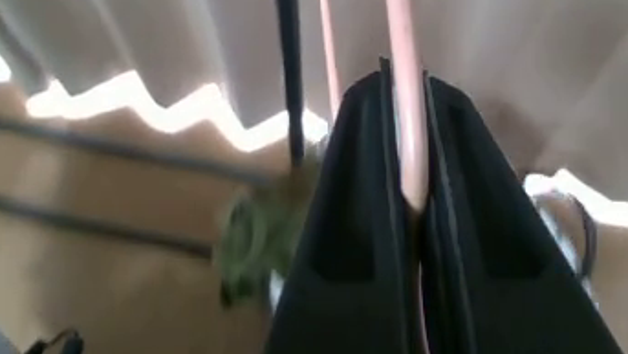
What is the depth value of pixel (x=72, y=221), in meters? ~1.123 meters.
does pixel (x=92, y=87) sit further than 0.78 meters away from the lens Yes.
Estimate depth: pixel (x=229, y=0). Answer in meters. ~0.888 meters.
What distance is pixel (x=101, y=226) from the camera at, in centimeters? ~111.9 centimeters.
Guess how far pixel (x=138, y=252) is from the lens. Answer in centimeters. ~110.2 centimeters.
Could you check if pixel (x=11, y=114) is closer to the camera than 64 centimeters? No.
